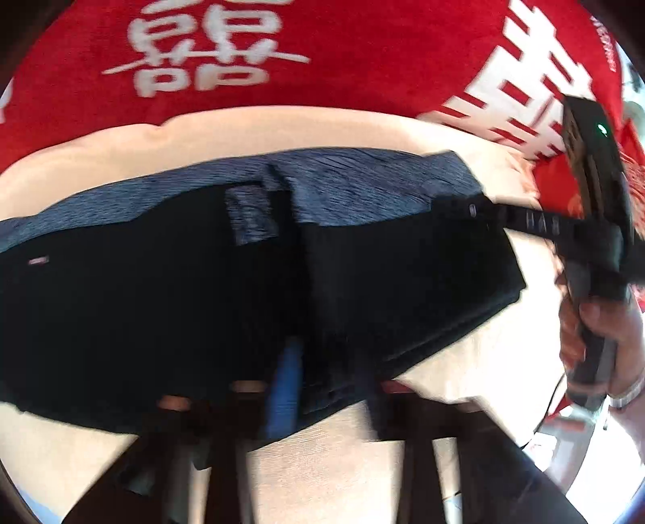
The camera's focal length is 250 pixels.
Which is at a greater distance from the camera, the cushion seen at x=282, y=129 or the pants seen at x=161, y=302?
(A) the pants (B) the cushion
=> (B)
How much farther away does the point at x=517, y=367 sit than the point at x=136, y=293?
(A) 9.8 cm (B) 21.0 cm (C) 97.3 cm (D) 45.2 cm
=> (A)
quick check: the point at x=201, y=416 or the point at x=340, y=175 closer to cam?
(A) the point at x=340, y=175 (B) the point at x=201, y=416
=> (B)
